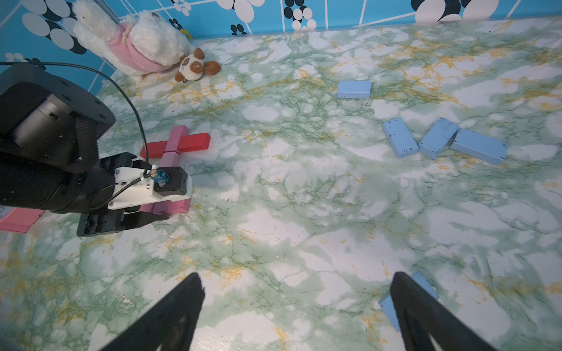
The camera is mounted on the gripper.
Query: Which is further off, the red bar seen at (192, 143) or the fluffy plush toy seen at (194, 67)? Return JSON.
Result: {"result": "fluffy plush toy"}
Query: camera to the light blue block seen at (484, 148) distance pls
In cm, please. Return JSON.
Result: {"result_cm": 27.8}
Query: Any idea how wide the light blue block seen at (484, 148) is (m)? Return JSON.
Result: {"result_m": 0.033}
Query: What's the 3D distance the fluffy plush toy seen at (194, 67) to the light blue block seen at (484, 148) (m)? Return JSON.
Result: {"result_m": 0.578}
